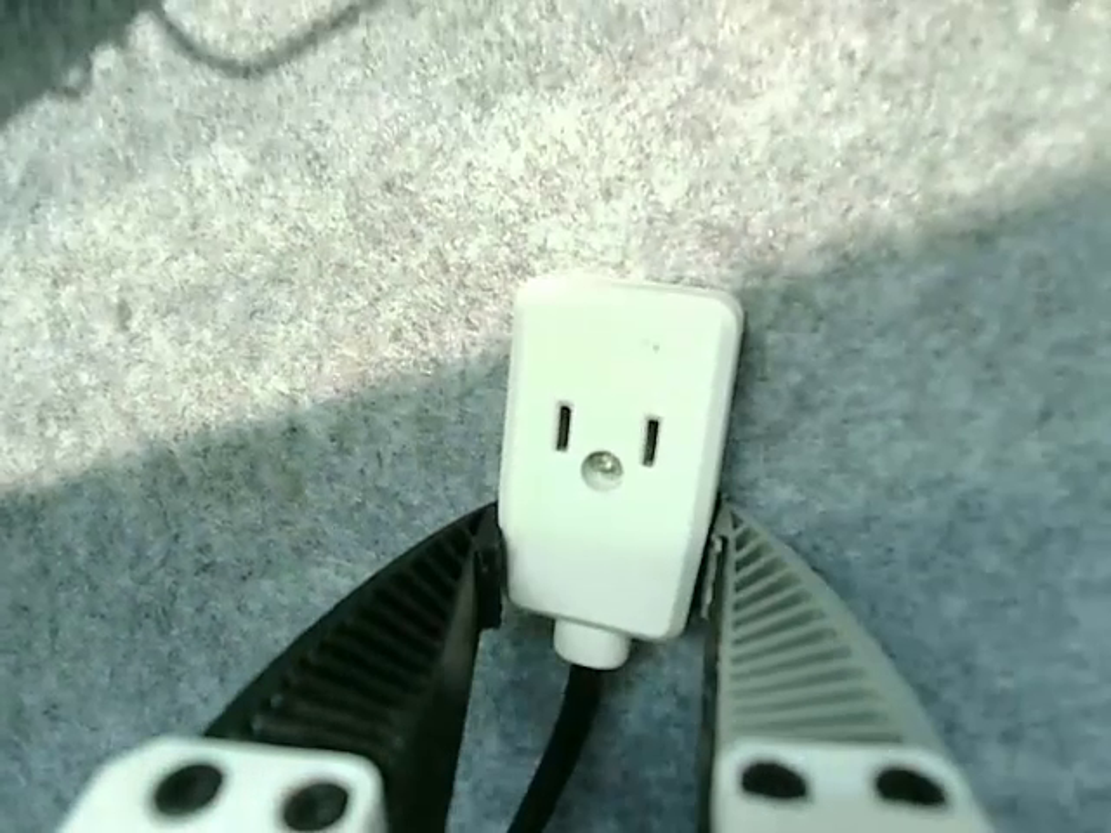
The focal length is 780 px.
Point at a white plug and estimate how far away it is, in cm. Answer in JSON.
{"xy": [622, 365], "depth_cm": 11.4}
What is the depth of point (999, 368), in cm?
11.3
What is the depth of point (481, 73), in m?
0.13
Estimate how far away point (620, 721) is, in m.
0.14
